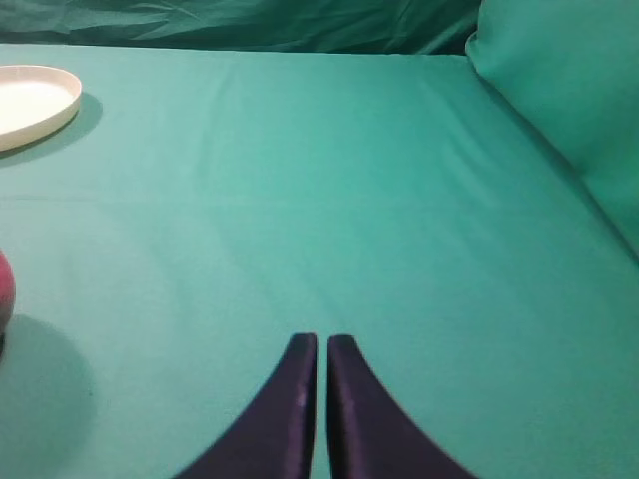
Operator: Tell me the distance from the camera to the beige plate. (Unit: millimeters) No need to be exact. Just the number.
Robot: 526
